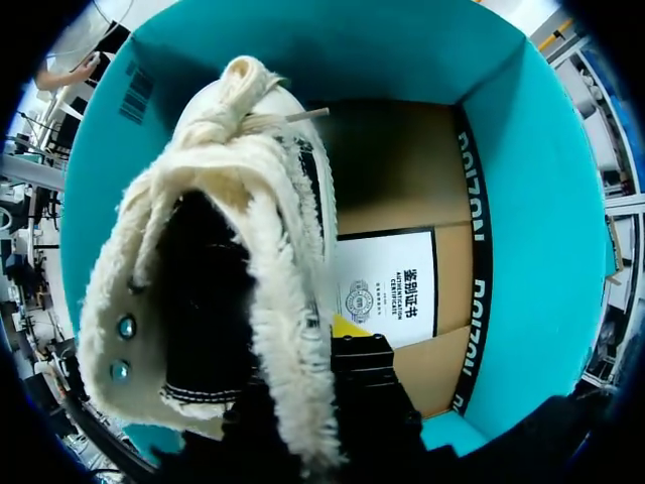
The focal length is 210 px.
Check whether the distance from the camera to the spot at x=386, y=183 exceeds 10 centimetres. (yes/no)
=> yes
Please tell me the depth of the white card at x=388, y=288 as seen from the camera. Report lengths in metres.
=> 0.182
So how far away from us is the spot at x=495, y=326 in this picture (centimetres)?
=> 14.4
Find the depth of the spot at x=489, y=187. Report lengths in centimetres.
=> 15.4
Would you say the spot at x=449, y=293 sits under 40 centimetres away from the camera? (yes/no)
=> yes
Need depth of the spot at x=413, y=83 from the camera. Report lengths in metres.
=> 0.149
